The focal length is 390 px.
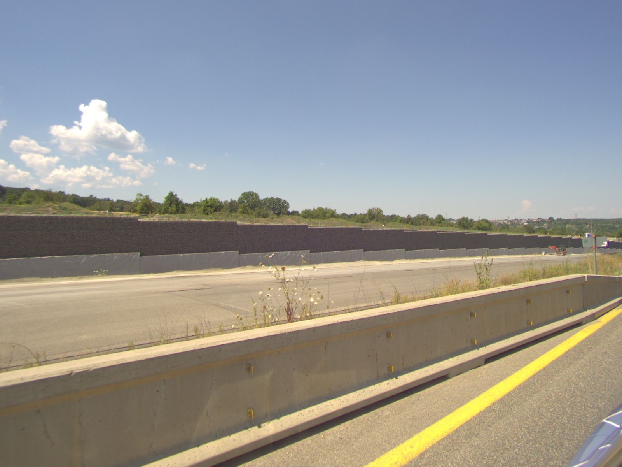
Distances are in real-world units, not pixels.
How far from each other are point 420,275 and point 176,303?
795 inches

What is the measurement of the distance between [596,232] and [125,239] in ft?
107

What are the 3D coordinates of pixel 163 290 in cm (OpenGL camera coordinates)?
(-820, -304, -2134)

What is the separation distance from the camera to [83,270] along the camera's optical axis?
30465 millimetres

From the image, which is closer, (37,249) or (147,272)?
(37,249)

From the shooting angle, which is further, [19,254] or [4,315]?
[19,254]

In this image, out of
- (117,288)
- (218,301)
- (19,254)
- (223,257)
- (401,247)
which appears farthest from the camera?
(401,247)

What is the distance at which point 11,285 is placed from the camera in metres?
24.0

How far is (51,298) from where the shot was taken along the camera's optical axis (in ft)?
60.0

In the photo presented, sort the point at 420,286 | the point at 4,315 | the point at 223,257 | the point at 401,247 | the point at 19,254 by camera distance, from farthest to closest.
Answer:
the point at 401,247 → the point at 223,257 → the point at 19,254 → the point at 420,286 → the point at 4,315

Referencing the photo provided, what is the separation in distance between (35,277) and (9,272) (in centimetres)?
321

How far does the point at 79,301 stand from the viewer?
57.0ft

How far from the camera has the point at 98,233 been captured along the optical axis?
31469 millimetres

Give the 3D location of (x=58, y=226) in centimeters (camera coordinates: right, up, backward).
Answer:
(-1957, 55, -2955)

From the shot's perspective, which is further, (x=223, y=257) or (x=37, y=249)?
(x=223, y=257)

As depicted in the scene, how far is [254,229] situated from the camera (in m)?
41.7

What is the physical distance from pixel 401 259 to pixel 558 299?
4887 centimetres

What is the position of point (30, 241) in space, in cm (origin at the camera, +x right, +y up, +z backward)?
(-2086, -53, -2840)

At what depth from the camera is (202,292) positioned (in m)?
20.8

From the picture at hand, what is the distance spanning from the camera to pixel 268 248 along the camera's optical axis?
141 feet

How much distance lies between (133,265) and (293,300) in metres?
20.6

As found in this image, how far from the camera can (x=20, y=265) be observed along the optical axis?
91.0 ft

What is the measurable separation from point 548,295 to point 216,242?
3523cm
